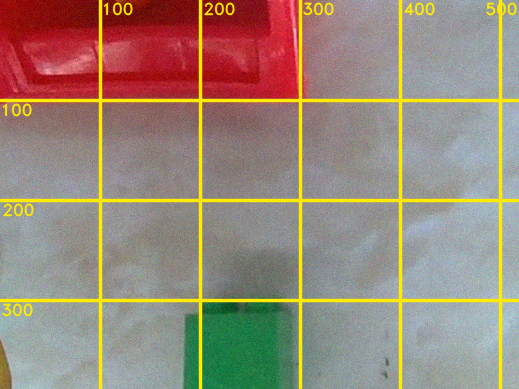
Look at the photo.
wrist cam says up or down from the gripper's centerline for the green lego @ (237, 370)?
Down
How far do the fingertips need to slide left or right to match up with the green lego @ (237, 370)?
Left 0.7 inches
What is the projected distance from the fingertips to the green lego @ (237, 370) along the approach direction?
2.6 inches
